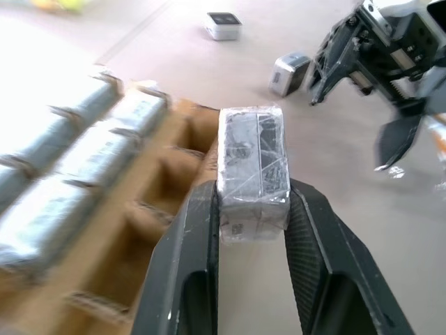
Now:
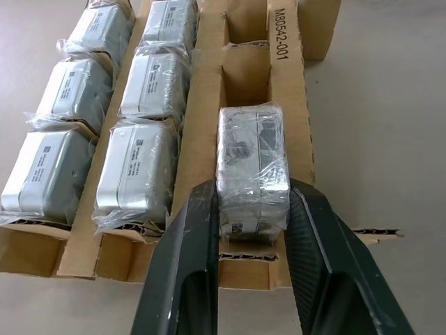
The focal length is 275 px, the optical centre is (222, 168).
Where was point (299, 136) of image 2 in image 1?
hidden
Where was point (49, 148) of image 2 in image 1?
out of view
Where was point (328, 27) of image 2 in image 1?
hidden
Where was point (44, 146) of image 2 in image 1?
out of view
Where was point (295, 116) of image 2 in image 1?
hidden
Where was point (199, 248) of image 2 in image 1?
on the gripper
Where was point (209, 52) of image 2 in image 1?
[159, 144]
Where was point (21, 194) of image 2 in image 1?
out of view
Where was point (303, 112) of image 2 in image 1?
hidden
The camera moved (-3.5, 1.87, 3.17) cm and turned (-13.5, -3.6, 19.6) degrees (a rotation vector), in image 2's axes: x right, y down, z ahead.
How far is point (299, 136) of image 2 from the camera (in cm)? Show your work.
Match in image 1: hidden, so can't triangulate
Depth by eye ≈ 12.2 cm
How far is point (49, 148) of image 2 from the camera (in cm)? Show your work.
Match in image 1: out of view, so can't triangulate
Depth by eye ≈ 11.9 cm
